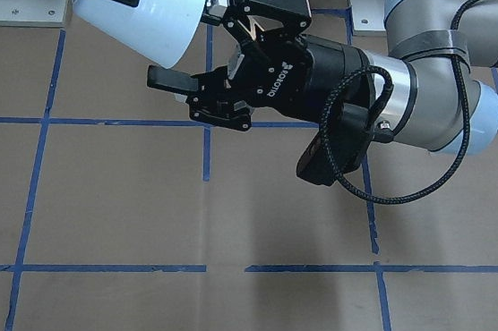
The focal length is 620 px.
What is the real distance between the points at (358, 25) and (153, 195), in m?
0.47
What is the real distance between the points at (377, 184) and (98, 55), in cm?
49.8
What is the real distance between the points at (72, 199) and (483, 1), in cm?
60.1
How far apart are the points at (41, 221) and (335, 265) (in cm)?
41.5
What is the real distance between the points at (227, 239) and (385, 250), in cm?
22.2
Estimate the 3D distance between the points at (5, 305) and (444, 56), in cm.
61.9
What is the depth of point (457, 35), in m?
0.60
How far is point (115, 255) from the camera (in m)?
0.86
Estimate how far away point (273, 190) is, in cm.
91.8
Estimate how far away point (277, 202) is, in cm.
90.8
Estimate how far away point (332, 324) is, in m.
0.82
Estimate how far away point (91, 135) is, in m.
0.95
